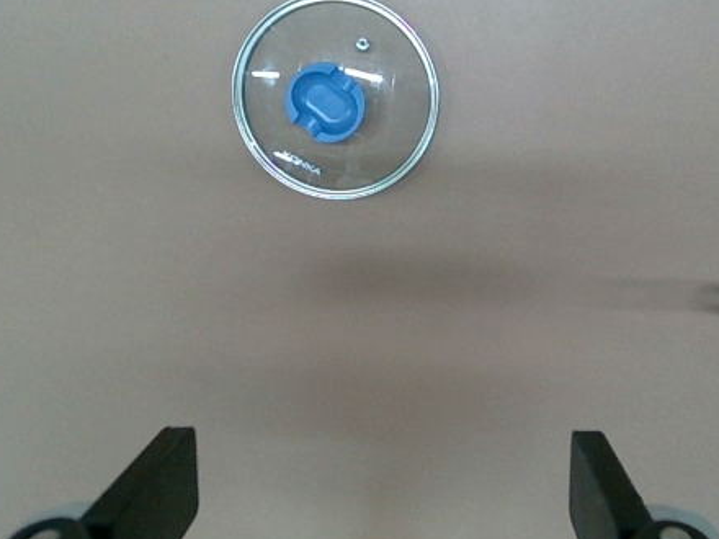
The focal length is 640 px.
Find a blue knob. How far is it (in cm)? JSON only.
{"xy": [326, 97], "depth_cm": 48.2}
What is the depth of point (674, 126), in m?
0.537
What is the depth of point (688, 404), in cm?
59.8
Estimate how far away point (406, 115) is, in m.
0.536
